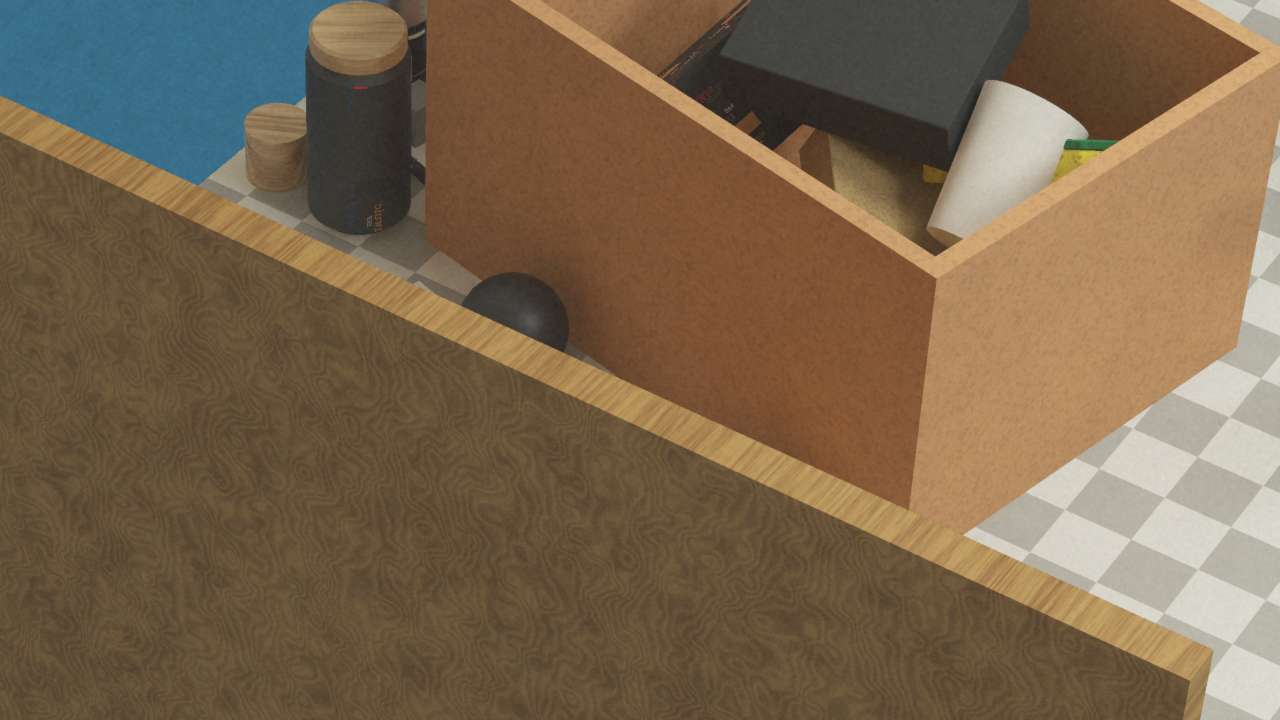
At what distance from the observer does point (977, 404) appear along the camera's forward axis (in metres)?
2.157

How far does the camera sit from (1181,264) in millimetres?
2251

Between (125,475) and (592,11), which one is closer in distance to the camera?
(125,475)

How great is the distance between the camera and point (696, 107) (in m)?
2.155

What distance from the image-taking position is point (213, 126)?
3.799 metres

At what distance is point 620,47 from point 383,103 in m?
0.173

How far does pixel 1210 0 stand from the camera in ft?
8.633

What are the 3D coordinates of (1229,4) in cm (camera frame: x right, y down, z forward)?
(39.7, -23.9, 262.9)

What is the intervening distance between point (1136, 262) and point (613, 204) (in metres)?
0.300

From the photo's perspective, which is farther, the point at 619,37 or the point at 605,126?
the point at 619,37

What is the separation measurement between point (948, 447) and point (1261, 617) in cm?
20.3

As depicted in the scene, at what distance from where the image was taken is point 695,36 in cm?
248.1

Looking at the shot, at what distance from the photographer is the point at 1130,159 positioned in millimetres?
2141

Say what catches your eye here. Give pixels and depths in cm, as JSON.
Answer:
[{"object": "cup", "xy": [1001, 159], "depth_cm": 222.0}, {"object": "cylinder", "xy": [276, 147], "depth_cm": 241.0}]

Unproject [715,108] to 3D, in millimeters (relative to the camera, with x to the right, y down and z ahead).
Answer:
(45, -151, 2337)

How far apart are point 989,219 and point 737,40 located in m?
0.187

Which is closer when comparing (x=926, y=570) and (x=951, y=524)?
(x=926, y=570)

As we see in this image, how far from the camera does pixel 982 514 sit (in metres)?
2.230
